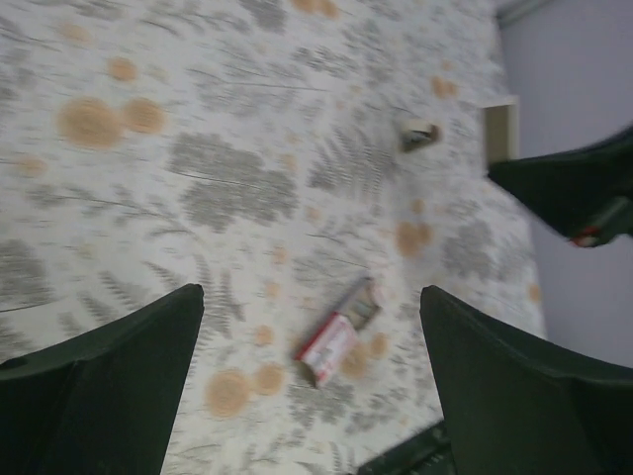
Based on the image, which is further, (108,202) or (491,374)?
(108,202)

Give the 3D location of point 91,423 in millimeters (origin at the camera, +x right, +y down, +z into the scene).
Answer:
(-46, 37, 77)

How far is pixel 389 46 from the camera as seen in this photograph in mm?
528

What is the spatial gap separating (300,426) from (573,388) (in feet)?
1.121

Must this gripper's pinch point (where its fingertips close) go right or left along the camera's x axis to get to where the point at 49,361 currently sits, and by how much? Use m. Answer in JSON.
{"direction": "left", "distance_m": 0.050}

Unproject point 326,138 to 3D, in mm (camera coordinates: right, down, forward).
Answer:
(9, -117, 431)

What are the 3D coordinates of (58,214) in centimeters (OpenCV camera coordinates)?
(-18.0, -2.0, 26.4)

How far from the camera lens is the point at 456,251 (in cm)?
56.5

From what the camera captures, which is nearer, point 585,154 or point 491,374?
point 491,374

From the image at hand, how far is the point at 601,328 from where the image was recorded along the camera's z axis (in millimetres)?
704

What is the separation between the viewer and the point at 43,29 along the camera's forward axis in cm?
27.2

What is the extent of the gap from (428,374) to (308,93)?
1.220ft

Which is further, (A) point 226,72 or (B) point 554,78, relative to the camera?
(B) point 554,78

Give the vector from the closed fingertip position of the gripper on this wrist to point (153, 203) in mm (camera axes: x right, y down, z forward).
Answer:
(-128, -50, 156)

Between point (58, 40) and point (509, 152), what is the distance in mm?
363

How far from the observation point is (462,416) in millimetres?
107

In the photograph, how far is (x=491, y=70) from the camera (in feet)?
2.357

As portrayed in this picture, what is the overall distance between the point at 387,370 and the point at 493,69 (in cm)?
60.5

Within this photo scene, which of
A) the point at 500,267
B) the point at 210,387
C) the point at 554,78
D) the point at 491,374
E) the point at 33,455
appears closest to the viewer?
the point at 33,455

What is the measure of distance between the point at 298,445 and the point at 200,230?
220mm

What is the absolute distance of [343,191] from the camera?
437 mm

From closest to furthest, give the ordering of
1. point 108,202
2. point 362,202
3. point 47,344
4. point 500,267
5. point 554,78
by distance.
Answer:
point 47,344 → point 108,202 → point 362,202 → point 500,267 → point 554,78

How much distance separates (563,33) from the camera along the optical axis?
728mm

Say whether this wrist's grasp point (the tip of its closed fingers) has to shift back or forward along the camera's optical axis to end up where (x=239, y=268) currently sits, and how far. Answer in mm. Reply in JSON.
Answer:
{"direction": "forward", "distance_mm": 195}

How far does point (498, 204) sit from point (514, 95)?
0.958ft

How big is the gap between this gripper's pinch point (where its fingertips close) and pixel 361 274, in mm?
293

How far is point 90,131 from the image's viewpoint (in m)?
0.283
